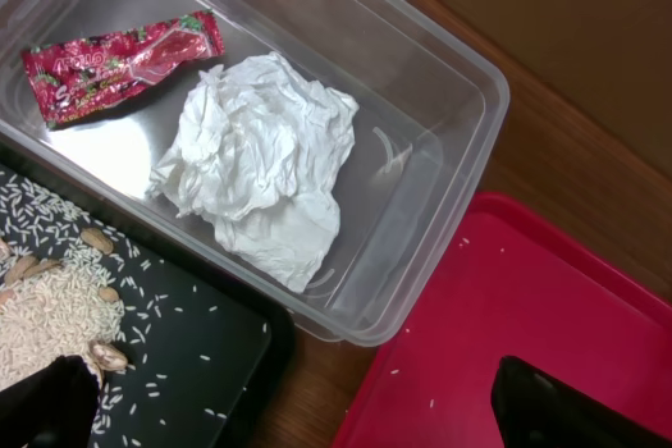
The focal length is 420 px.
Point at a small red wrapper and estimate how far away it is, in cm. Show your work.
Location: (87, 72)
Endpoints: (33, 90), (217, 29)
Size in the image = √((217 − 33)² + (90 − 29)²) = 194 px
Real size ≈ 13.4 cm
Distance = focal length × real size ÷ size in the image = 420 × 13.4 ÷ 194 = 29.0 cm
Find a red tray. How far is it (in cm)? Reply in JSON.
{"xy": [522, 298], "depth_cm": 34.1}
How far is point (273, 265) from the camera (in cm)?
28.9
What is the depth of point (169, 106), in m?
0.307
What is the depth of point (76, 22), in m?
0.304
